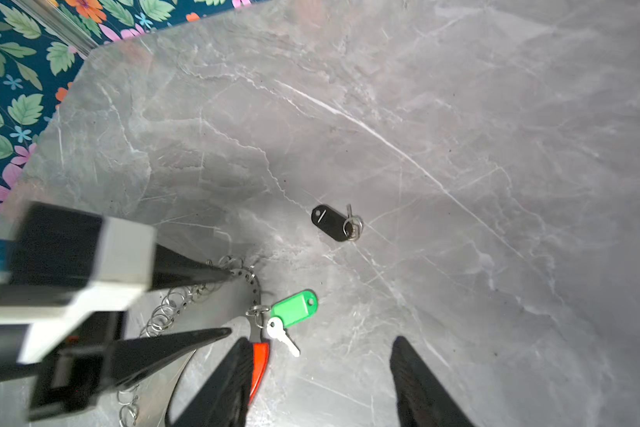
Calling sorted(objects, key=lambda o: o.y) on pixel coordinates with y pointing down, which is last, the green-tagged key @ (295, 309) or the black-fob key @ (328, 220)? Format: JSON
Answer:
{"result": "the green-tagged key"}
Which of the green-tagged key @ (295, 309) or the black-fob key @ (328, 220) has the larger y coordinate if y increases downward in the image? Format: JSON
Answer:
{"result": "the green-tagged key"}
